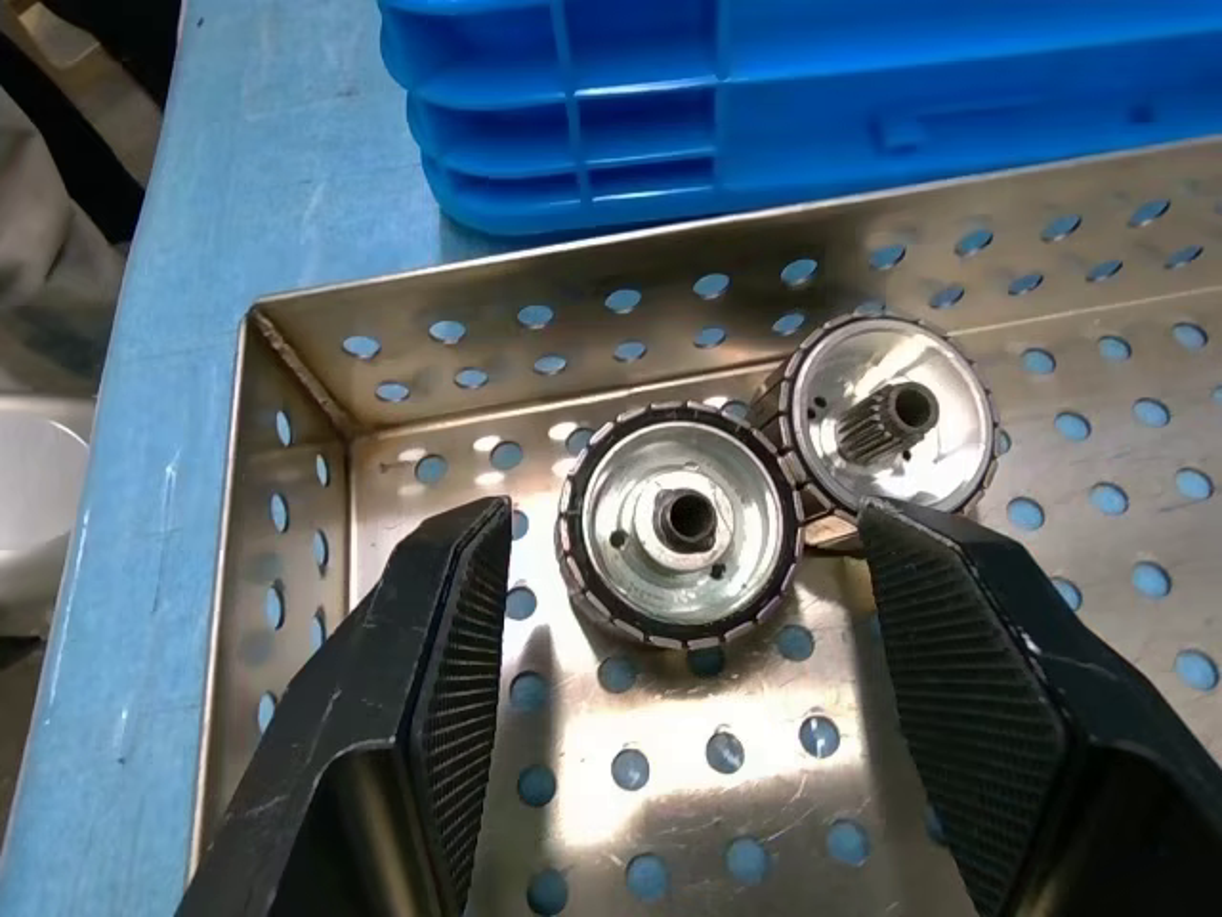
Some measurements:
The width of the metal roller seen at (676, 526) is 3.5 cm.
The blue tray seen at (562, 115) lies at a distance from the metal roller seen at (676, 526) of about 7.7 cm.
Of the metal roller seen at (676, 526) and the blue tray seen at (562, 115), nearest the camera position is the metal roller.
